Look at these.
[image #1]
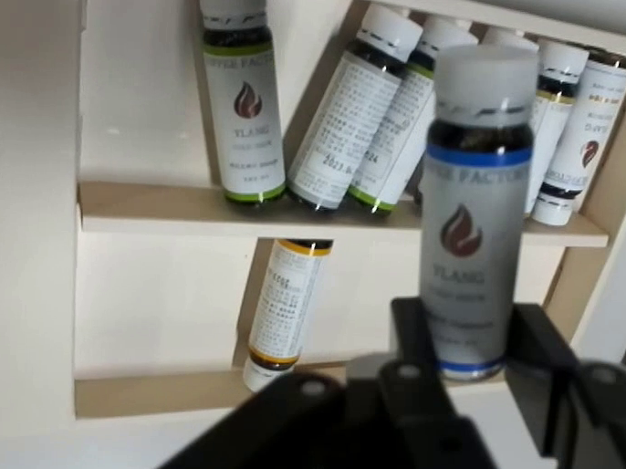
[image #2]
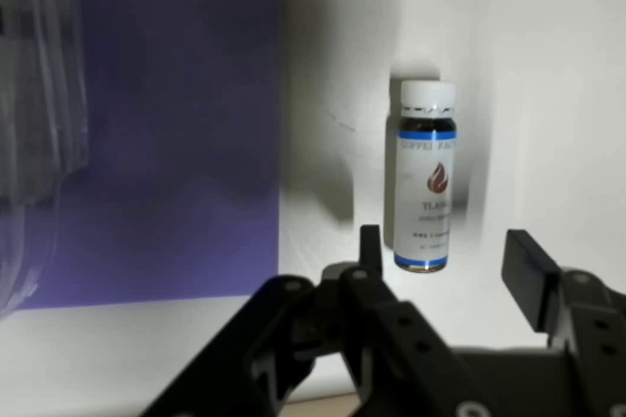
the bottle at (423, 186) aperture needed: 0.9 in
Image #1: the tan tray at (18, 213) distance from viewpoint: 8.5 in
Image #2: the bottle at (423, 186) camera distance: 7.0 in
